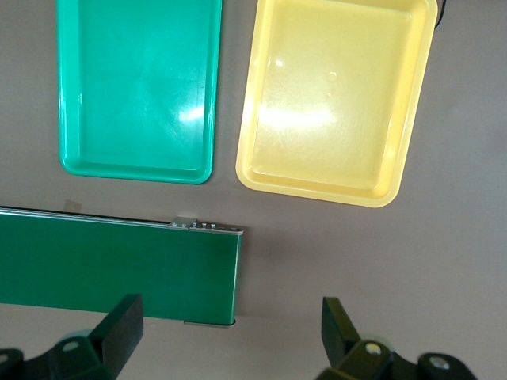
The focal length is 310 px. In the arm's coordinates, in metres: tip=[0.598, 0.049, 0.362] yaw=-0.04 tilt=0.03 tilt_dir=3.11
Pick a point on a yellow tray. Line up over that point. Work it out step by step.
Yellow tray: at (337, 70)
Going straight down, the gripper lands at: (254, 201)
Offset right in the image: about 0.135 m
Offset up in the image: about 0.214 m
Image right, in the arm's axes = (cos(yaw), sin(yaw)) = (cos(-0.04), sin(-0.04)) = (0.999, -0.040)
Image up, in the arm's axes = (-sin(yaw), cos(yaw)) = (0.040, 0.999)
Move = offset right * image right + offset up * image up = 0.135 * (0.999, -0.040) + 0.214 * (0.040, 0.999) = (0.143, 0.208) m
Goal = tip + move = (0.598, 0.049) + (0.143, 0.208) = (0.741, 0.257) m
Length of the move = sqrt(0.143^2 + 0.208^2) = 0.252 m
Lined up already (within 0.02 m)? 0.252 >= 0.02, so no
